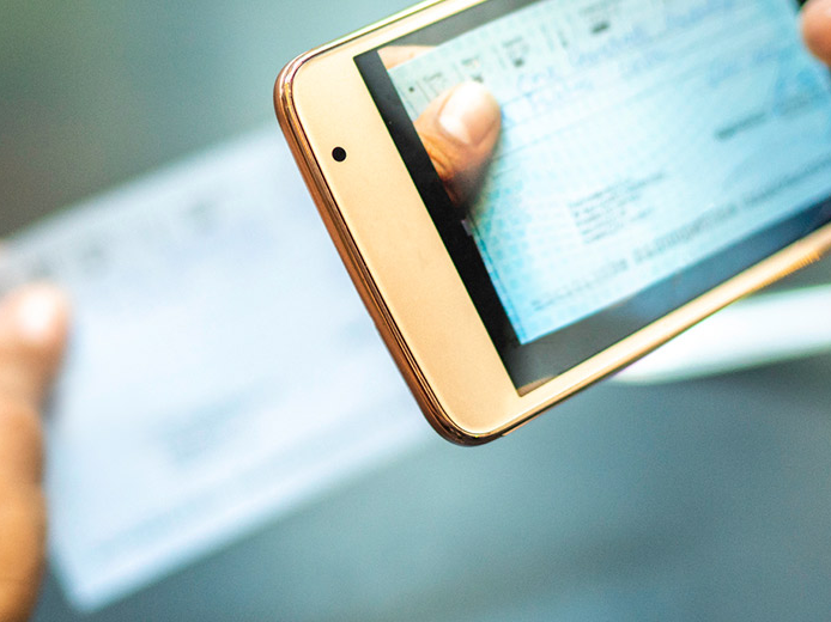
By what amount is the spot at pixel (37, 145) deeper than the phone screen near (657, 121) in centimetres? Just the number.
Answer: 7.8
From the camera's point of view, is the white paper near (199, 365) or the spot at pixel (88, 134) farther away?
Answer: spot at pixel (88, 134)
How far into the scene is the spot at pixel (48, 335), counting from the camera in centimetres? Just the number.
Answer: 19.6
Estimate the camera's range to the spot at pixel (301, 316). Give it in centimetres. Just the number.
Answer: 20.9
